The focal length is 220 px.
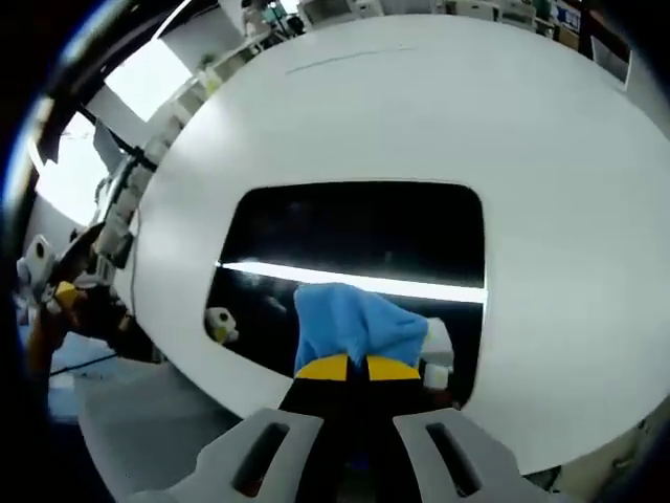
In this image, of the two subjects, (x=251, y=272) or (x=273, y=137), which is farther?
(x=273, y=137)

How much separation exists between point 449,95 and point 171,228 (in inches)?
17.15

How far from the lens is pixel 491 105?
0.168m

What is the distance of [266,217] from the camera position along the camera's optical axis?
19.2cm

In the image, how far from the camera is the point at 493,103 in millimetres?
169

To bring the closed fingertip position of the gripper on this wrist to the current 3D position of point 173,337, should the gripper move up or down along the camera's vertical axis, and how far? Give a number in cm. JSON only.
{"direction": "down", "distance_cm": 4.3}

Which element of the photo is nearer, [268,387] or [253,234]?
[268,387]

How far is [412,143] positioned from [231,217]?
0.199 meters

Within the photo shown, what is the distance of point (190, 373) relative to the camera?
0.168 meters

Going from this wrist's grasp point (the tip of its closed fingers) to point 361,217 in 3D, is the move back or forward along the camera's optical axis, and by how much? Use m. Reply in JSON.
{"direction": "forward", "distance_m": 0.033}

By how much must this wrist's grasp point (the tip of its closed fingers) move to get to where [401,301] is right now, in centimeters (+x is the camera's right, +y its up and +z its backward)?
(2.3, 2.8, -0.3)

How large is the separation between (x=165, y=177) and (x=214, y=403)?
0.522m

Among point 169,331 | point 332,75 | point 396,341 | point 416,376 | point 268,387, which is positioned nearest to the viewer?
point 416,376

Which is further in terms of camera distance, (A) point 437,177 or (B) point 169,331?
(B) point 169,331

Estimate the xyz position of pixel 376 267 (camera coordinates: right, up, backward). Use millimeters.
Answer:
(20, -8, -143)

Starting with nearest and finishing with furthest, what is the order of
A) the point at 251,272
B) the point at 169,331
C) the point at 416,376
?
the point at 416,376 < the point at 251,272 < the point at 169,331

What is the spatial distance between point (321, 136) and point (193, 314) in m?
0.240

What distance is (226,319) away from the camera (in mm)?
170

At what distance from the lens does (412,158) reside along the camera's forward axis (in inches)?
6.71

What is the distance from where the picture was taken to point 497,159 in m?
0.145

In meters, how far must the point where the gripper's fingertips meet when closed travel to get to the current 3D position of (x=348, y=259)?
0.059

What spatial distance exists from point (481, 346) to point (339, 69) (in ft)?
1.431

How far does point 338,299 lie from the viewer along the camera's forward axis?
0.123 metres

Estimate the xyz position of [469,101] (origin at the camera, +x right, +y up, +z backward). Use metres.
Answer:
(0.144, 0.180, -0.179)

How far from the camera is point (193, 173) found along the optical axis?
1.018ft

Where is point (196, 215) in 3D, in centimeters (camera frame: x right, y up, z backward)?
(-20.4, 5.6, -25.0)

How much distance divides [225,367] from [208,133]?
471 millimetres
